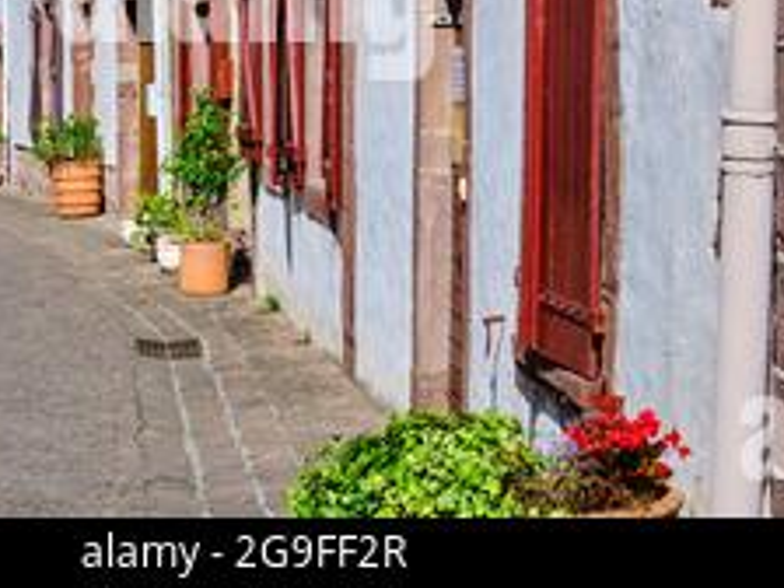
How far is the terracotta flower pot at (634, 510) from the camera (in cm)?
524.6
